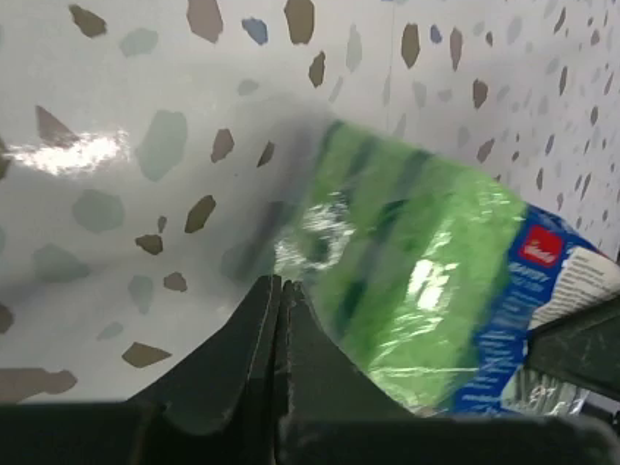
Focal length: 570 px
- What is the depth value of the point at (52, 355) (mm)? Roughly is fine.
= 158
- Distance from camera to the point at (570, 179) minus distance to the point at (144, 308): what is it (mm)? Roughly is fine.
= 290
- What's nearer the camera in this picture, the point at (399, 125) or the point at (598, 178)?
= point at (399, 125)
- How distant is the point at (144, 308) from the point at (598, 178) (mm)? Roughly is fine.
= 487
